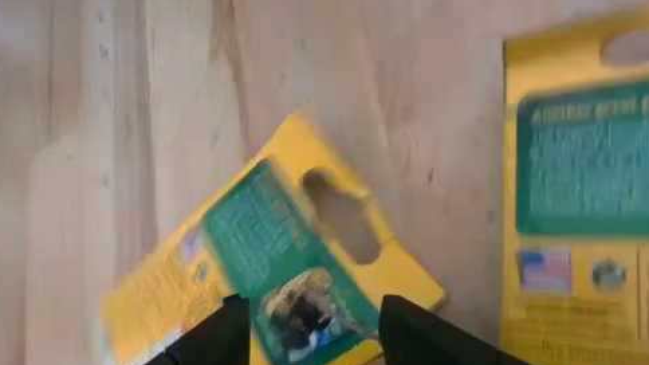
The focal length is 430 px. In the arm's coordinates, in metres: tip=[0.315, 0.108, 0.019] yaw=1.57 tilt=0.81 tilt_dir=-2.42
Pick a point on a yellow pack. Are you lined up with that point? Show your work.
Yellow pack: pixel (271, 286)
Going straight down, the gripper lands at: (332, 315)
Offset right in the picture ≈ -0.019 m
Offset up in the picture ≈ 0.009 m
Picture right, in the arm's axes = (cos(yaw), sin(yaw)) = (cos(1.57), sin(1.57)) = (0.001, 1.000)
Picture up, in the arm's axes = (-sin(yaw), cos(yaw)) = (-1.000, 0.001)
Move = offset right × picture right + offset up × picture up = -0.019 × (0.001, 1.000) + 0.009 × (-1.000, 0.001) = (-0.009, -0.019) m
New position = tip + move = (0.315, 0.108) + (-0.009, -0.019) = (0.306, 0.089) m
Length of the move = √((-0.009)² + (-0.019)²) = 0.021 m
Lined up (within 0.02 m)? 0.021 ≥ 0.02, so no
